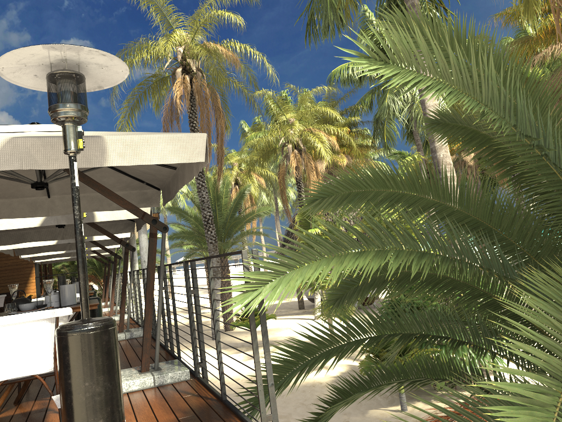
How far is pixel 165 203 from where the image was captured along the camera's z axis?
5503 mm

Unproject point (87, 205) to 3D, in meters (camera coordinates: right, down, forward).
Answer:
(-2.14, 0.04, 5.39)

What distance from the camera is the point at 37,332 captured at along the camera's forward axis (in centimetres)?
298

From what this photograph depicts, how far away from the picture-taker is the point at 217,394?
3443 mm

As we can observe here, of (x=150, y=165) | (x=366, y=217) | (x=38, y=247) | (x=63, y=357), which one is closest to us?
(x=63, y=357)

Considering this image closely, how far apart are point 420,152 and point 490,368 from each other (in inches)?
1051

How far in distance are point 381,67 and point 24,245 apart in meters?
8.67

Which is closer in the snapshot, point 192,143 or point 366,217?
point 366,217

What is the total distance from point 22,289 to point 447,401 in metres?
19.0

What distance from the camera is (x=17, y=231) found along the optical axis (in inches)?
319

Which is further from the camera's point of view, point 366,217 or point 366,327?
point 366,327

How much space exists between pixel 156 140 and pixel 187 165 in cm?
86

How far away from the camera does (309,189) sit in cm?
401

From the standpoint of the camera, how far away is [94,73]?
293cm

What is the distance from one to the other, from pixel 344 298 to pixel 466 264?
202 cm

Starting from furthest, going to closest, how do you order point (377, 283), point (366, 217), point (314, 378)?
point (314, 378) → point (377, 283) → point (366, 217)

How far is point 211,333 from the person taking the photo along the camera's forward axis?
1918 centimetres

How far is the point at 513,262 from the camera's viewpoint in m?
3.00

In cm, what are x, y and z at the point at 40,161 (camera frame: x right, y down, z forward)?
(-153, -25, 309)

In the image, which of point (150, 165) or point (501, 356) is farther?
point (150, 165)

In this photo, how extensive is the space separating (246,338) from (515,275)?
49.4 ft

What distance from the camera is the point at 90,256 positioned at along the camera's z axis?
54.9 feet

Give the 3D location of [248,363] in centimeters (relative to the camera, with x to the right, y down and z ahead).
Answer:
(-83, 417, 1257)
